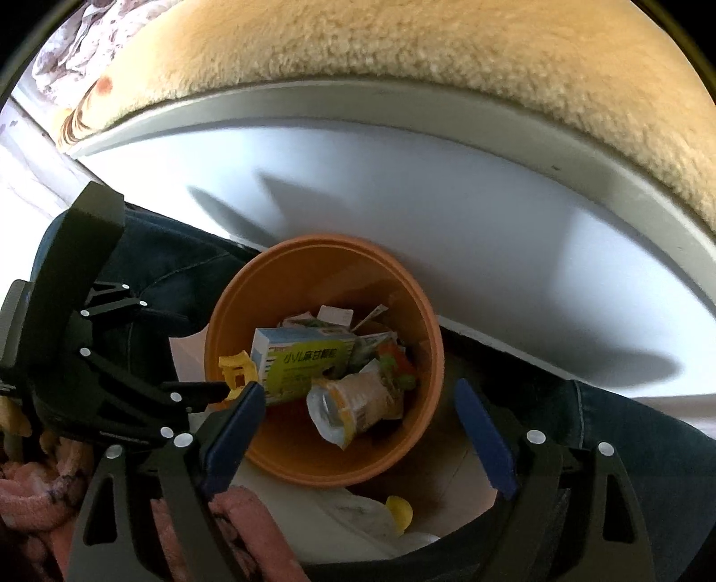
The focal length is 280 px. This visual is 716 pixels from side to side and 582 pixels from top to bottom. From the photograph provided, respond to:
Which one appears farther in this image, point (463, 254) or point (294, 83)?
point (463, 254)

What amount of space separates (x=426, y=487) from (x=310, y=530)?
0.258 m

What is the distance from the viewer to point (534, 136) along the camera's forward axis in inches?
2.34

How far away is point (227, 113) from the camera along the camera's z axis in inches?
4.42

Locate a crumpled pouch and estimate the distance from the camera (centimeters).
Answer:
(358, 403), 25.8 centimeters

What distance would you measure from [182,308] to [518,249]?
0.327 meters

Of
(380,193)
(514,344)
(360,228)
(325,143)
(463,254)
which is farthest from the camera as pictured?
(514,344)

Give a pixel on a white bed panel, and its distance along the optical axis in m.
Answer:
(492, 215), 0.145 m

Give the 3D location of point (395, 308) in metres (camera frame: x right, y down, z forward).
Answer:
(0.042, -0.003, 0.329)

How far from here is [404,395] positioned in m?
0.319

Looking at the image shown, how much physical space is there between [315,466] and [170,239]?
310mm

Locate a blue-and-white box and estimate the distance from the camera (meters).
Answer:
(304, 363), 0.304 meters

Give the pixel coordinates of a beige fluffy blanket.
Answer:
(403, 54)

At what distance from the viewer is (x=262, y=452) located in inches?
9.14

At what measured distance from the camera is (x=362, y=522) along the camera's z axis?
0.222m

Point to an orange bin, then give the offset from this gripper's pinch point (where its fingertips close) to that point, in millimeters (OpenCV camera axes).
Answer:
(313,269), offset (-56, -85, 191)

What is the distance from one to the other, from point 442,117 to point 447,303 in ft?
0.891

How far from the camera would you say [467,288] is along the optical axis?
26.2 cm

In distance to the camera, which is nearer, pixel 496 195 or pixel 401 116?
pixel 401 116

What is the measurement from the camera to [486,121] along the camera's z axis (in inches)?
2.56

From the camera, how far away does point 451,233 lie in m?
0.189

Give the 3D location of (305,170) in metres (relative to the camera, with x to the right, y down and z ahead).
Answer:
(-0.043, -0.110, 0.193)
